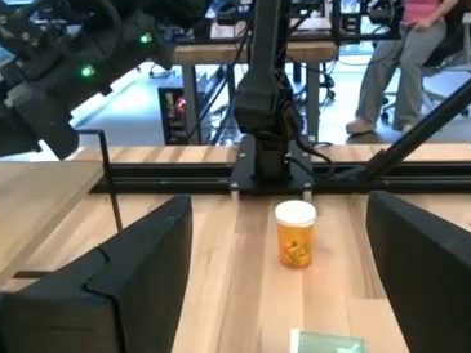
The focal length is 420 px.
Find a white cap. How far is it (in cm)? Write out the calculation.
Location: (294, 211)
Endpoints: (275, 213), (315, 213)
Size in pixels = 315 - 275 = 40 px
Real size ≈ 4.5 cm
Distance from the camera = focal length * real size / size in pixels = 420 * 4.5 / 40 = 47.2 cm
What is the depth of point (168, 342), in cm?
8.5
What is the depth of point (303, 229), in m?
0.460
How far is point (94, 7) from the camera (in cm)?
34.3
